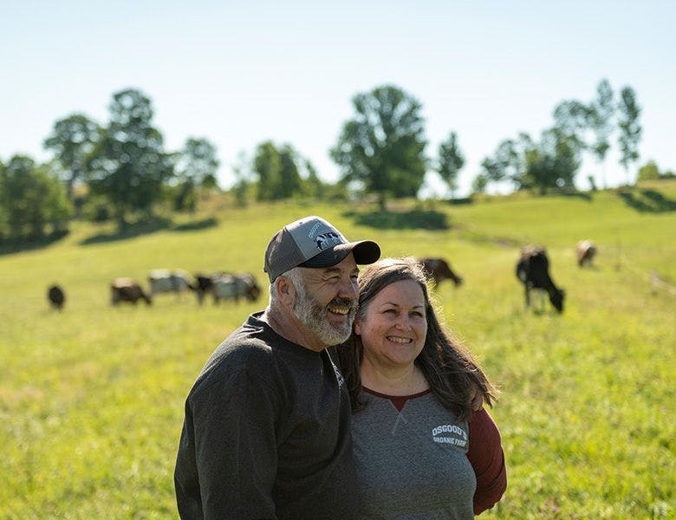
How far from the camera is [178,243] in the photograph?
58.7 meters

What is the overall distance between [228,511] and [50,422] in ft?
31.4

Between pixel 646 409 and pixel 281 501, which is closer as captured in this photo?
pixel 281 501

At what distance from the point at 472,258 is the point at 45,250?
48841 mm

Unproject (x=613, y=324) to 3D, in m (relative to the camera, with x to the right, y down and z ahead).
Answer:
(6.16, 1.44, 14.75)

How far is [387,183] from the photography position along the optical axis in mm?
76688

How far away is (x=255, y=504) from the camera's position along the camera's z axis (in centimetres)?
266

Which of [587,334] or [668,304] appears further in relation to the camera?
[668,304]

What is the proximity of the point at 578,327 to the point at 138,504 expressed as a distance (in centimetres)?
1060

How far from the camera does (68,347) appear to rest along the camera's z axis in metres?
18.6

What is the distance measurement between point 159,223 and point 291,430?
253ft

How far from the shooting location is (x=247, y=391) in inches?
106

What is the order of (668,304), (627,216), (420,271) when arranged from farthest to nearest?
(627,216), (668,304), (420,271)

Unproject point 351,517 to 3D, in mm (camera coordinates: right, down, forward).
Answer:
(64, 1222, 3125)

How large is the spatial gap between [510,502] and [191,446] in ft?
13.9

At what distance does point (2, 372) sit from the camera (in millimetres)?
16109

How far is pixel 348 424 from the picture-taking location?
325 centimetres

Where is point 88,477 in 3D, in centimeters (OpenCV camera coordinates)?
(-307, 269, 812)

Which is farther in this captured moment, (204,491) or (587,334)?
(587,334)

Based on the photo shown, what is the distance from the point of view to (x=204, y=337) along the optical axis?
17.8 metres

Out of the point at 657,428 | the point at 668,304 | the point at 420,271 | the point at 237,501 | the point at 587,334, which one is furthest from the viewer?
the point at 668,304

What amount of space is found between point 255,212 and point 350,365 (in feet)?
246

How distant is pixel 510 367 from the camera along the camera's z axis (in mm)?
11180
